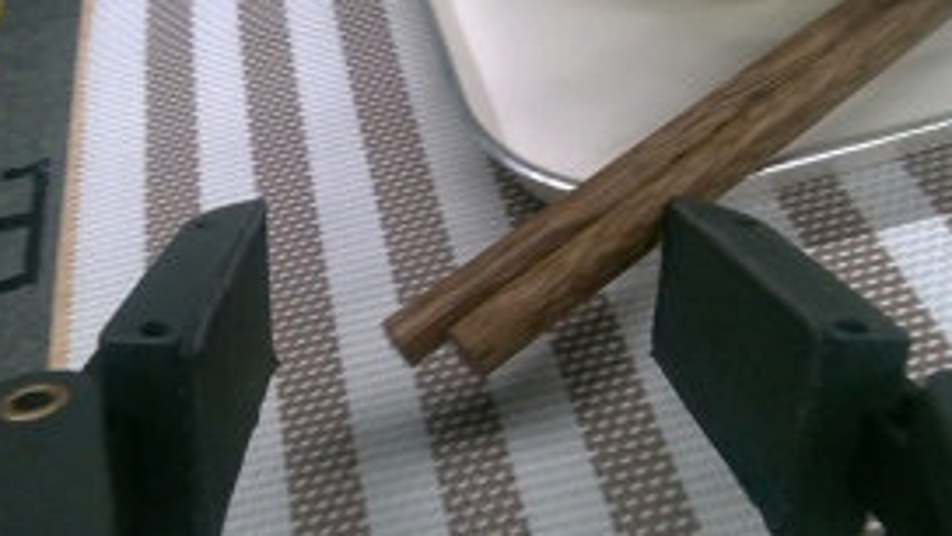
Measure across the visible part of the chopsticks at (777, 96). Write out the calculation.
Physical size ≈ 1.1 cm
Edges: (755, 65), (801, 131)
Size in the image = √((801 - 755)² + (131 - 65)²) = 80 px
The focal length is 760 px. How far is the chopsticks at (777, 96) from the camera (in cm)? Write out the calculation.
Distance = focal length × physical size / size in the image = 760 × 1.1 / 80 = 10.5 cm
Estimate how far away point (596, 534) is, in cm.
10.6
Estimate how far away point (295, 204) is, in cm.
14.6
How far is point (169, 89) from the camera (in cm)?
16.9
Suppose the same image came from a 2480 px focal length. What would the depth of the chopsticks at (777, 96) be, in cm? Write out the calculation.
Distance = focal length × physical size / size in the image = 2480 × 1.1 / 80 = 34.1 cm
